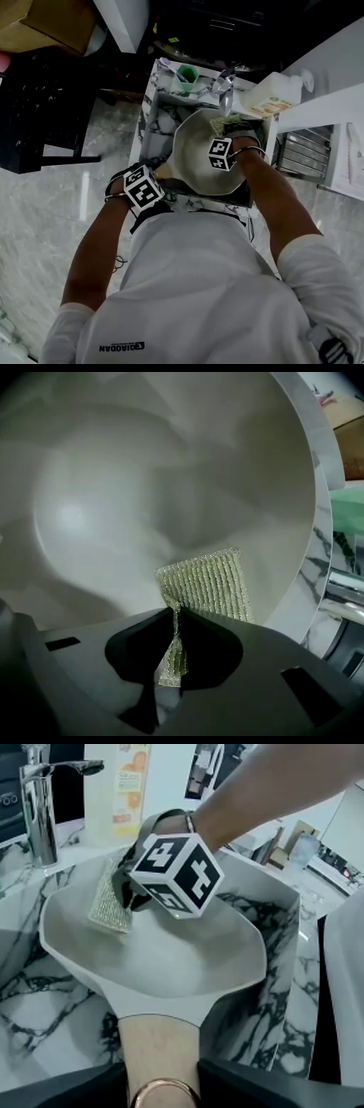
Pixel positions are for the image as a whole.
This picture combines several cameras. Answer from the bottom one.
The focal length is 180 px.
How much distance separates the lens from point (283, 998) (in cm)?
12.9

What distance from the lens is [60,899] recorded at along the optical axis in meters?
0.249

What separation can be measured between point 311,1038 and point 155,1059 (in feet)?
0.353

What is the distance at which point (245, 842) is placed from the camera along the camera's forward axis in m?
0.707

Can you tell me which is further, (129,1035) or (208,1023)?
(208,1023)

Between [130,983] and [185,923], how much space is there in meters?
0.171

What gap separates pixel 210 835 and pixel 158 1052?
0.242 metres

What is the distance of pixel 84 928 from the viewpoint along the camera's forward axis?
28.6 centimetres

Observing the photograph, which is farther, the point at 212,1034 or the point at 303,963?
the point at 212,1034

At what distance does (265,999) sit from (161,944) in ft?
0.738

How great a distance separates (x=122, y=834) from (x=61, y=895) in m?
0.168

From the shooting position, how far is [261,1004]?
0.163 m

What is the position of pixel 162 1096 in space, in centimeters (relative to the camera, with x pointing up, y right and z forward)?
(-7.5, -0.7, 6.0)

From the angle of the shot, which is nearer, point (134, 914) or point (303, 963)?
point (303, 963)

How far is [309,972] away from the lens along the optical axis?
0.497ft

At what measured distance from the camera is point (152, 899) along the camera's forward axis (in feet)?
1.028

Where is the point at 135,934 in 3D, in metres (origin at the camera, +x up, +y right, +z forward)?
(-0.015, -0.088, 0.350)

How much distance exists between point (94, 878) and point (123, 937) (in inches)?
4.72

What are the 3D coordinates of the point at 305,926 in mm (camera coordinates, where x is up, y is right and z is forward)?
(5, 151, 214)

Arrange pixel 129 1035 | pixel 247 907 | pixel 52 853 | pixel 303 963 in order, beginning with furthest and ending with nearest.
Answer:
pixel 247 907 → pixel 52 853 → pixel 303 963 → pixel 129 1035

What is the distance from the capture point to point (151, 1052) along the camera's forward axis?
8.4 centimetres

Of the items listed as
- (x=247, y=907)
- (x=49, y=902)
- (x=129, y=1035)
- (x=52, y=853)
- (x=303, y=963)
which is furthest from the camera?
(x=247, y=907)

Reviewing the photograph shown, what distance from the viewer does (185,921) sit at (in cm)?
38.3
